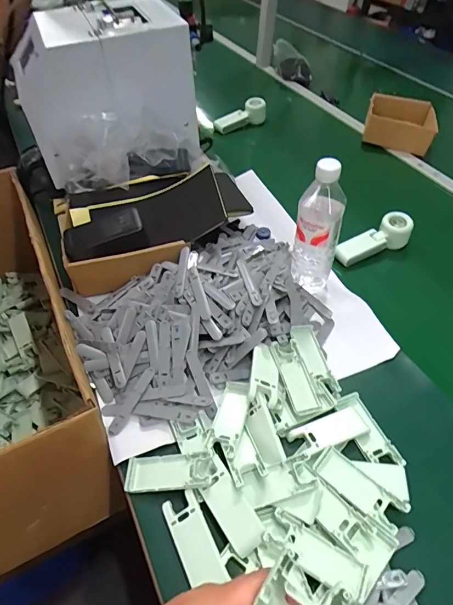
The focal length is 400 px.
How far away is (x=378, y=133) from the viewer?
1186 millimetres

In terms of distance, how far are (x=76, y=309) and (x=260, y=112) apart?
2.792ft

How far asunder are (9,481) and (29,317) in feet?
1.792

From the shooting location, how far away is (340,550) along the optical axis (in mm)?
421

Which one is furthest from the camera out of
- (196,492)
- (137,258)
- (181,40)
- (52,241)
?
(52,241)

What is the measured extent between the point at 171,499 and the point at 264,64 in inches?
65.05

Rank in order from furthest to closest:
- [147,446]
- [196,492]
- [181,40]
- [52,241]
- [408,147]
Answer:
[408,147]
[52,241]
[181,40]
[147,446]
[196,492]

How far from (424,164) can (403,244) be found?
394 mm

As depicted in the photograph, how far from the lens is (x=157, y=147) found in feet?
2.720

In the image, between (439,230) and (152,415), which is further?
(439,230)

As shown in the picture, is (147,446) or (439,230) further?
(439,230)

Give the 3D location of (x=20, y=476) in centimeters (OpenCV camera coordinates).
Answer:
(-24.0, 20.3, 47.1)

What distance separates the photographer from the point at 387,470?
0.487 meters

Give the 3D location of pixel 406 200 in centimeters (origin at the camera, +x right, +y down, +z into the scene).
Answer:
(54.9, -31.3, 123.6)

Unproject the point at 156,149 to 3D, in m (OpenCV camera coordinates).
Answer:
(-0.144, -0.315, 0.830)

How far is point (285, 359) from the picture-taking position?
564mm

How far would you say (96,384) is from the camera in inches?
22.31

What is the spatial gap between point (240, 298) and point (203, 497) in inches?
10.45

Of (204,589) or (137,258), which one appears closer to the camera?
(204,589)

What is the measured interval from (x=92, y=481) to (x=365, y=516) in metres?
0.341

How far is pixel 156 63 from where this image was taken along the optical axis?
0.725m

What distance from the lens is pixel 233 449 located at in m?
0.483

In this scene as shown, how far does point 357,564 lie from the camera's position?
0.413m
